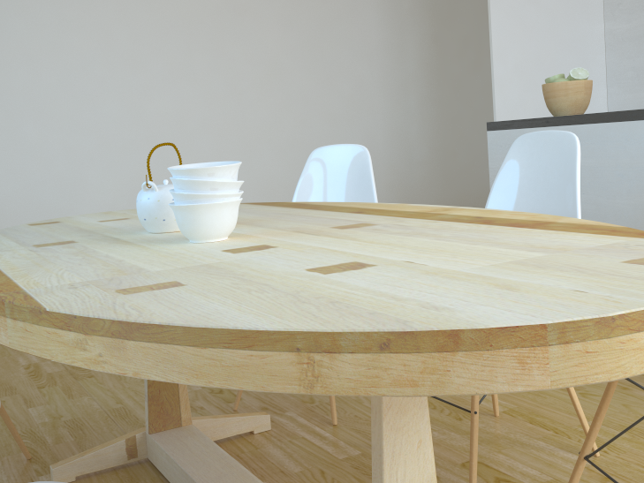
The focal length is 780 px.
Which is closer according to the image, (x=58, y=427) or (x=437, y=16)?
(x=58, y=427)

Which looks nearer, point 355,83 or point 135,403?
point 135,403

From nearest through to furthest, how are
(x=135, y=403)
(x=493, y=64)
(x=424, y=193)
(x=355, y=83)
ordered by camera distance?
(x=135, y=403) < (x=493, y=64) < (x=355, y=83) < (x=424, y=193)

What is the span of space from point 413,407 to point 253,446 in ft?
4.29

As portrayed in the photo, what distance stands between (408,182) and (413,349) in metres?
5.34

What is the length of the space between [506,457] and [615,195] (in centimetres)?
121

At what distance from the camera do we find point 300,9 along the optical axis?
5478mm

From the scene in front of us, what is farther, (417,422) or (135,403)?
(135,403)

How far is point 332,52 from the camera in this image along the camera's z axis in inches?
222

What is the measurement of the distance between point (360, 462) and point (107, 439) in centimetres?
87

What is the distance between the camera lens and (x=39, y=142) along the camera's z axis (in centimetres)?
470

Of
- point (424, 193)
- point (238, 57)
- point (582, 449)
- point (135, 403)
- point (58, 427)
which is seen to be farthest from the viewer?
point (424, 193)

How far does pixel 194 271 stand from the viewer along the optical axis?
3.98 feet

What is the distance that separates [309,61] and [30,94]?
193cm

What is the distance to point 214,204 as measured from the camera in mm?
1539

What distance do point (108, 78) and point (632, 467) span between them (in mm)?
3863

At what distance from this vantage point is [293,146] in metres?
5.53

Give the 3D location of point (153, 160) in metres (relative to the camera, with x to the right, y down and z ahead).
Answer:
(-1.10, -0.53, 5.05)

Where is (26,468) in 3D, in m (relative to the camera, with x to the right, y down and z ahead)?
(-0.89, 0.68, 2.38)

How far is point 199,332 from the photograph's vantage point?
84 cm

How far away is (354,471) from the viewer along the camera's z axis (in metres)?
2.19

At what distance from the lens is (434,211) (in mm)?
1893

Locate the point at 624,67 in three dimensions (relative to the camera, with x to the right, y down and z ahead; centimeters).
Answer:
(193, -111, 496)
